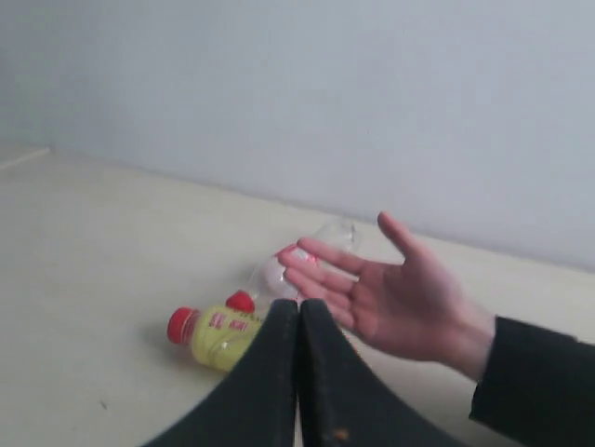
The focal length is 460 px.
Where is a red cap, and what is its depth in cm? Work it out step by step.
Position in the image: (182, 321)
Endpoints: (170, 320), (193, 329)
Span in pixels = √((193 − 170)² + (329 − 320)²) = 25 px
True span ≈ 2.8 cm
Depth = focal length × true span / span in pixels = 460 × 2.8 / 25 = 51.5 cm
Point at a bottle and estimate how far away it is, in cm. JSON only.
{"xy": [219, 332], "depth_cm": 47.0}
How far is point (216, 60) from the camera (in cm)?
79.1
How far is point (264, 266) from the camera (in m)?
0.594
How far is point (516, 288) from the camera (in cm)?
64.4
